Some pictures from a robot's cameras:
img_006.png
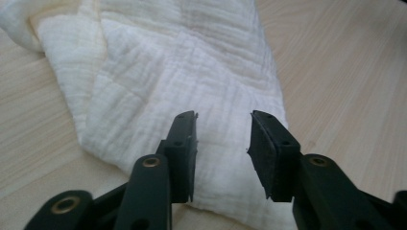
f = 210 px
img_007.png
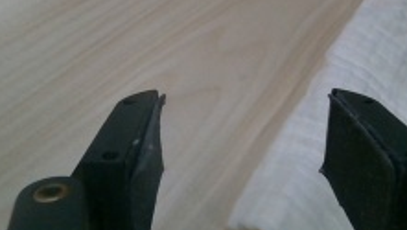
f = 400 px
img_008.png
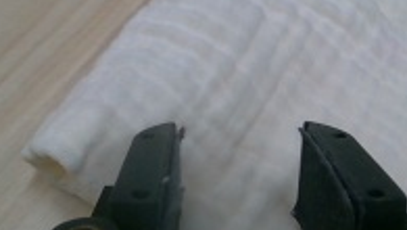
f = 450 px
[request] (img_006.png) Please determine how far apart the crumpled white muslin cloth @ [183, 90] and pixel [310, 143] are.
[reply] 10.8 cm
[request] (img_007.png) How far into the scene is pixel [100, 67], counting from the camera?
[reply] 17.9 cm
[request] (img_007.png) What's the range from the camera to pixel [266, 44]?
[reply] 20.4 cm
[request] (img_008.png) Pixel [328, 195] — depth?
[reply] 8.1 cm
